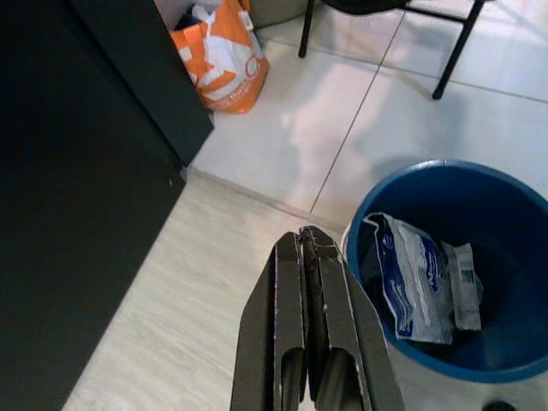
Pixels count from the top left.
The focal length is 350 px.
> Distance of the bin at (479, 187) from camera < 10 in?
No.
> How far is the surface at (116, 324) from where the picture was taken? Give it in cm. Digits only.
79.6
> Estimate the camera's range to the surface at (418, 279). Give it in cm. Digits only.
51.7
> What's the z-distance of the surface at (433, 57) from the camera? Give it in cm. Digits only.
97.8
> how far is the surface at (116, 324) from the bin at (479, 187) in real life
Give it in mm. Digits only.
795
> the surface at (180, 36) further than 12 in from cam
Yes.
